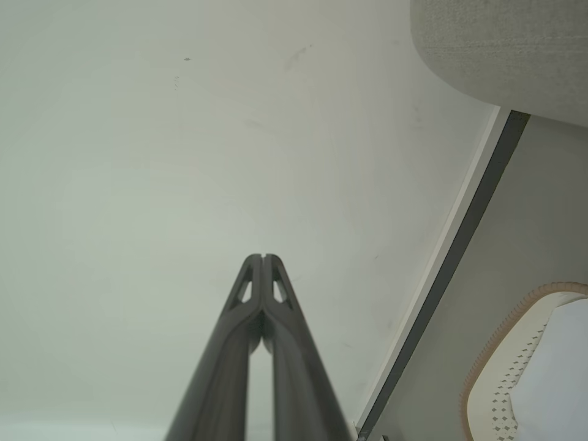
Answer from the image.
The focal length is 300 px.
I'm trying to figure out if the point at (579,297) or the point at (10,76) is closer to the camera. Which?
The point at (579,297) sits closer.

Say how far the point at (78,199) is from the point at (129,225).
My estimate is 10.0cm.

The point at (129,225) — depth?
It's 55.5cm away.

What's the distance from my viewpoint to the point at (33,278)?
It's about 57.4cm away.

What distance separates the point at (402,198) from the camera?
Roughly 61.4cm from the viewpoint.

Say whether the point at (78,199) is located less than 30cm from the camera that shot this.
No

